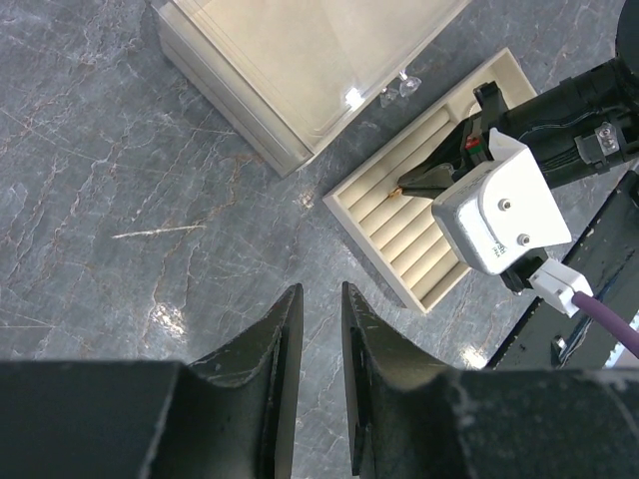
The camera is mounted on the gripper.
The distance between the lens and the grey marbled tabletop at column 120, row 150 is 29.6 centimetres.
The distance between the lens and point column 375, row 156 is 34.0 centimetres.
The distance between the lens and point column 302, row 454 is 33.7 centimetres.
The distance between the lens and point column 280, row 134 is 26.2 centimetres.
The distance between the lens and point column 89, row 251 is 28.9 centimetres.
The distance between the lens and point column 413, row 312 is 36.8 centimetres.
